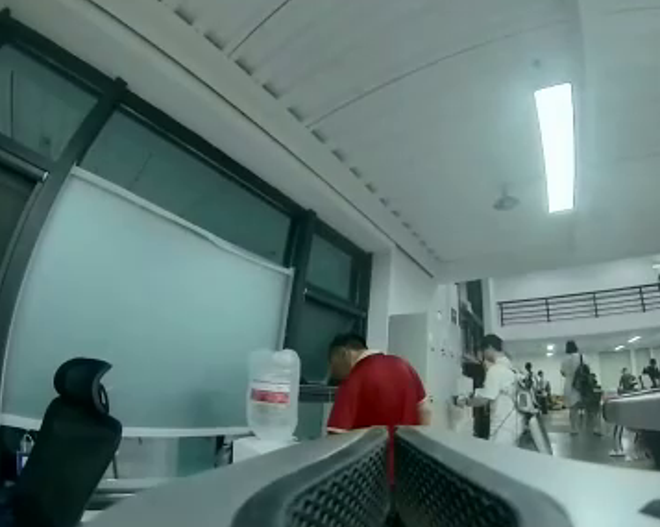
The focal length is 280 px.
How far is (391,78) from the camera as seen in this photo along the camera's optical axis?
1.571m

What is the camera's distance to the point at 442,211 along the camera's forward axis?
272.2cm

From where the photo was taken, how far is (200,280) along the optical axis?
5.661 feet

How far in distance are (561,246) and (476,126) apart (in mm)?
2322

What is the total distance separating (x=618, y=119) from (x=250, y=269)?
111.00 inches

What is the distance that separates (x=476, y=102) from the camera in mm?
1565

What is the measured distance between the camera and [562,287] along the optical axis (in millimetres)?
6818

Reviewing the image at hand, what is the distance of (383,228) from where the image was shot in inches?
111.78

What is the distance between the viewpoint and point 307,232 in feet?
7.897

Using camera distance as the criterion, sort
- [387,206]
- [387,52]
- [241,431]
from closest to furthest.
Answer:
[387,52] < [241,431] < [387,206]

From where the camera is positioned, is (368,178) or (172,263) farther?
(368,178)

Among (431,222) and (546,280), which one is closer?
(431,222)

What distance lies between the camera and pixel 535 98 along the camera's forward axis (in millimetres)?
1093

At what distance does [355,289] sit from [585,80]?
261.3 cm

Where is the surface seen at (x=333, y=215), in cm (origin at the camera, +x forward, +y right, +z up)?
(254.1, 2.8, 43.3)

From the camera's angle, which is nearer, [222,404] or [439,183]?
[222,404]

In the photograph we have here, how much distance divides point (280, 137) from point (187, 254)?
97.5 cm

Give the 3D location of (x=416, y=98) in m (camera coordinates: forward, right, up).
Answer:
(1.662, 0.526, 1.088)

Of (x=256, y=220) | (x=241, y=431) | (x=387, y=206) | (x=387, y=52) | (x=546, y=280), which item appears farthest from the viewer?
(x=546, y=280)

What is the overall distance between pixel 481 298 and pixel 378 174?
615.6 centimetres

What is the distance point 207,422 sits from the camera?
1.535m

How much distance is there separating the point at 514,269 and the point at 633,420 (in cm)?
374.3

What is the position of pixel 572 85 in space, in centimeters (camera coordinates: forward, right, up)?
(96.2, 112.2, 92.4)
